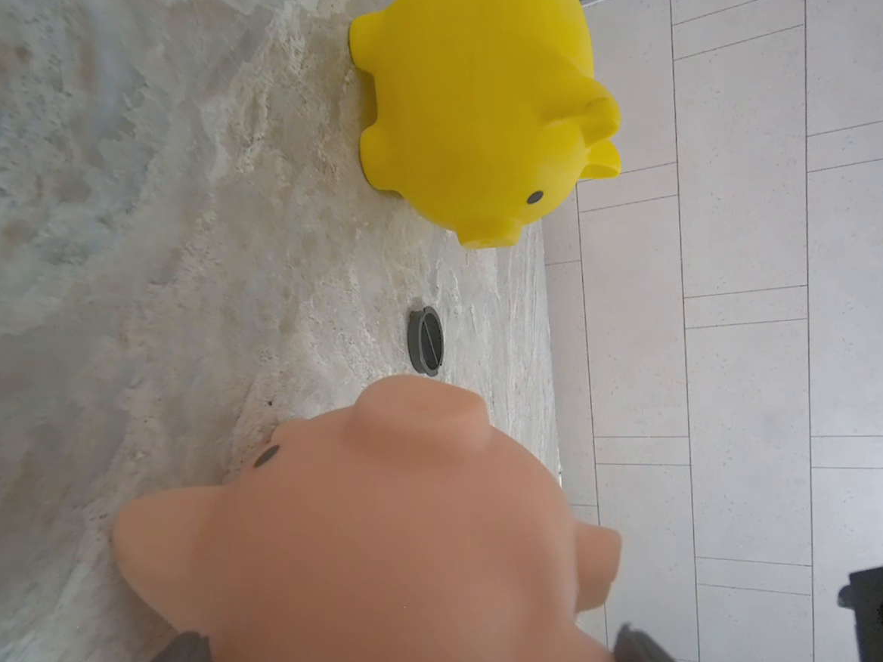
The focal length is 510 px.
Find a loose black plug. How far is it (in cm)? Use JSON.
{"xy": [425, 341], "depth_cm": 28.4}
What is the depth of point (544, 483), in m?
0.11
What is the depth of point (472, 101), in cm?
20.9
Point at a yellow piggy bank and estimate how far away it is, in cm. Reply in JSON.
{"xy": [481, 88], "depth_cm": 20.7}
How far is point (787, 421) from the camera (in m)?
0.64
